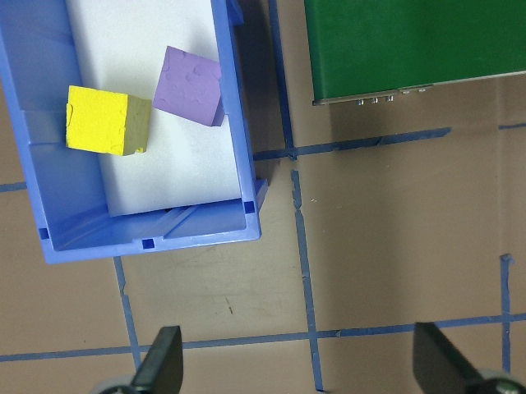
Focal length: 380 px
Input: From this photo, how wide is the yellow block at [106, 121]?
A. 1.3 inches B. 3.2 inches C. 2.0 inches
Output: B.
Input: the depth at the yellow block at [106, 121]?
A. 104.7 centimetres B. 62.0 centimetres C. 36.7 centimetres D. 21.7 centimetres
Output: C.
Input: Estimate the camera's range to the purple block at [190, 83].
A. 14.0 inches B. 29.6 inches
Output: A.
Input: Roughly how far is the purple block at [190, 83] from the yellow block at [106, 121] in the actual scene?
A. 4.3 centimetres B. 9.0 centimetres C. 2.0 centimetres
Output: B.
